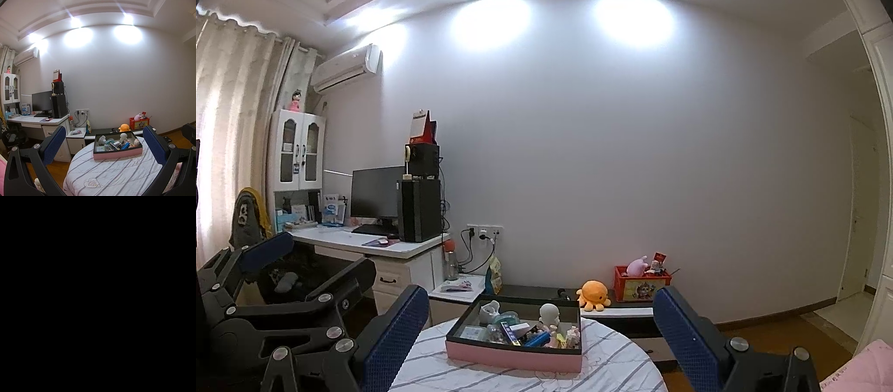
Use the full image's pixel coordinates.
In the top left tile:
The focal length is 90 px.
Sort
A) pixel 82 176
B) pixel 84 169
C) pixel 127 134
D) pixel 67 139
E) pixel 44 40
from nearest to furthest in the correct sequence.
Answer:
pixel 82 176 → pixel 84 169 → pixel 127 134 → pixel 67 139 → pixel 44 40

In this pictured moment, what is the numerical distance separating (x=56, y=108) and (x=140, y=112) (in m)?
1.47

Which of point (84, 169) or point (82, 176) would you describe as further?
point (84, 169)

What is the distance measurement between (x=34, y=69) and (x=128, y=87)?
204.9 centimetres

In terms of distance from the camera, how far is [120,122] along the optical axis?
63.90 inches

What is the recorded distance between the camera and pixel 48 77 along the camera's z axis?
1.66m

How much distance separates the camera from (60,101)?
1373 millimetres

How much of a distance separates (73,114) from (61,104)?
35.8cm

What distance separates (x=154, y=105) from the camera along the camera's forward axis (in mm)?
1582

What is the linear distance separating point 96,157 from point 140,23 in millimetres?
2431

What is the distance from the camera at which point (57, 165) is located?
1067 millimetres

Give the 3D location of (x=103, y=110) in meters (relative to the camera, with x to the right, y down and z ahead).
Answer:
(0.093, 0.227, 1.630)

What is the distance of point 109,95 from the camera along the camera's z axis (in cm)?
161.4

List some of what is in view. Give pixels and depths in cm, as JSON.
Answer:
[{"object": "round table", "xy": [106, 178], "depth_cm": 28.5}, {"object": "blue bar", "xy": [125, 146], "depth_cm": 46.3}, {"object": "shallow pink tray", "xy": [118, 154], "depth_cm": 42.4}, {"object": "white figurine", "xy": [123, 136], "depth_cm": 57.5}]

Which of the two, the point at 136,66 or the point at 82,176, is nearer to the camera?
the point at 82,176

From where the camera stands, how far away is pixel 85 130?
1510mm

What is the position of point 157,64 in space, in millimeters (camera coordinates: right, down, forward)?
(1225, -705, 1544)

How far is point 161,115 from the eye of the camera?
5.184ft
